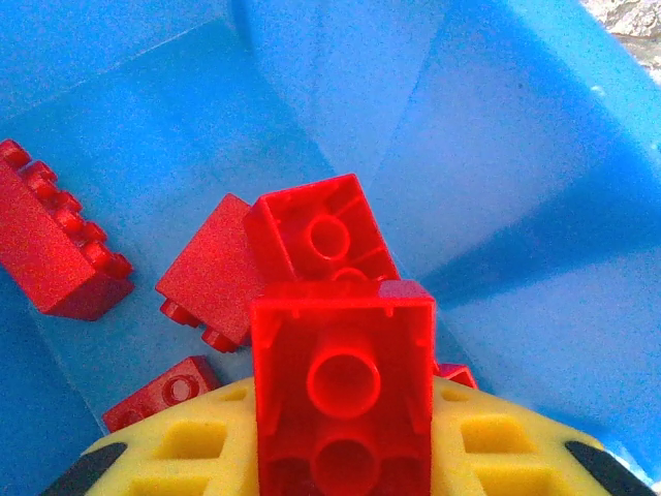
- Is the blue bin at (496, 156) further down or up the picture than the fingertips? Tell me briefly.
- The blue bin at (496, 156) is further up in the picture.
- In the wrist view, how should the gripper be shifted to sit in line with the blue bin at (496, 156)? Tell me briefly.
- 0.032 meters right and 0.053 meters up.
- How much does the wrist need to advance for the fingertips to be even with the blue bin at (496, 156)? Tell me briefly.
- 0.015 meters along the approach axis.
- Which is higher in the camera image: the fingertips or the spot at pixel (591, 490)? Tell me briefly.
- The fingertips are higher in the camera image.
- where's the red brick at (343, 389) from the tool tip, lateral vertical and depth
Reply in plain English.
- To get to the red brick at (343, 389): 0.000 meters right, 0.024 meters up and 0.020 meters back.
